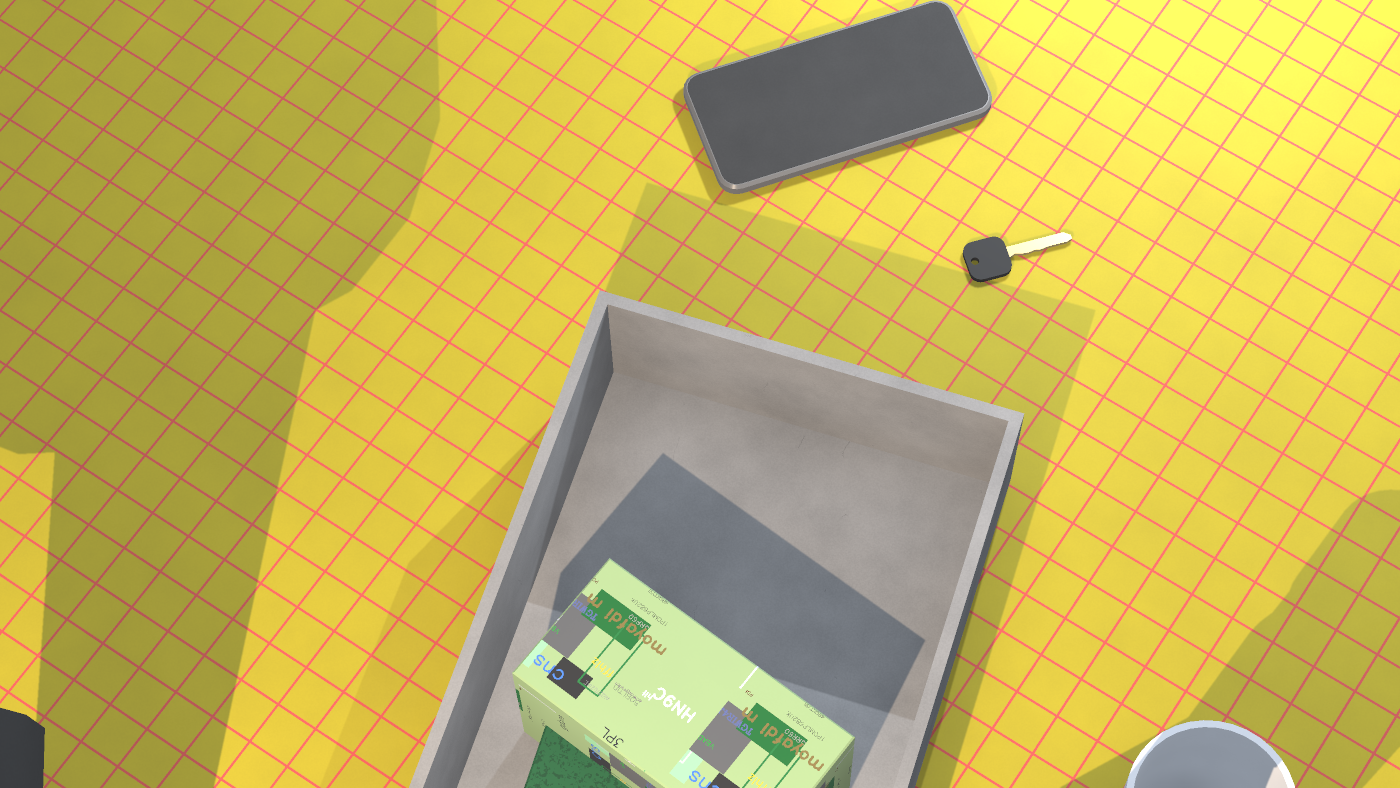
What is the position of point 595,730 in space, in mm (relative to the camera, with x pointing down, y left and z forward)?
(142, 44, 1266)

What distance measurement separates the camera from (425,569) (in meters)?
1.387

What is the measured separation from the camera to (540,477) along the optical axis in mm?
1324

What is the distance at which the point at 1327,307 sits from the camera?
1438mm

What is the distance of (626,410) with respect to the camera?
1.417m

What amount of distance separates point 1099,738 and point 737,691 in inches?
7.21

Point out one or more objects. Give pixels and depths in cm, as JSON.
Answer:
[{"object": "phone", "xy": [836, 96], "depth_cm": 148.1}]

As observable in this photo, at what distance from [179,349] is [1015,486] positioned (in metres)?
0.404

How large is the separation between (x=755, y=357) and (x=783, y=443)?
2.55 inches

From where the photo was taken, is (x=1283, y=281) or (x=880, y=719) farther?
(x=1283, y=281)

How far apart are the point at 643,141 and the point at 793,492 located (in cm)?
20.3

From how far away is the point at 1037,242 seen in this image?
145.2 cm

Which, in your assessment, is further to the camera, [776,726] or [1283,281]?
[1283,281]

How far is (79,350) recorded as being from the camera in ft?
4.714

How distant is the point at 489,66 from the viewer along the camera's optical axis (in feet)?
4.922

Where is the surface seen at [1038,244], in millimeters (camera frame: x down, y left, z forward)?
(-72, -164, 1451)

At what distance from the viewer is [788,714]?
1268 mm

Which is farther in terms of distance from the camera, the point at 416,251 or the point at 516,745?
the point at 416,251
